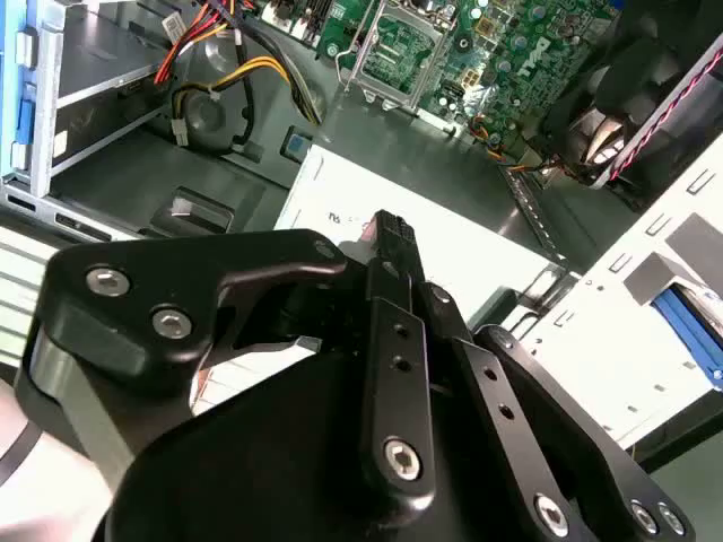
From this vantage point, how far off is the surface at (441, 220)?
21.1 cm.
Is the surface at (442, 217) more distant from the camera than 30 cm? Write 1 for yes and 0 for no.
0
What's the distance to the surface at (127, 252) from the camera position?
8.1 cm.
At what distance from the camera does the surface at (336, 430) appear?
7.4 cm.
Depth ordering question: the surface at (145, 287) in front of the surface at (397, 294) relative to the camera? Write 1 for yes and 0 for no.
1
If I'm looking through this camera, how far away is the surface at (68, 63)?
22.8 cm.
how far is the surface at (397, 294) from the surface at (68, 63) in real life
22.6 cm.
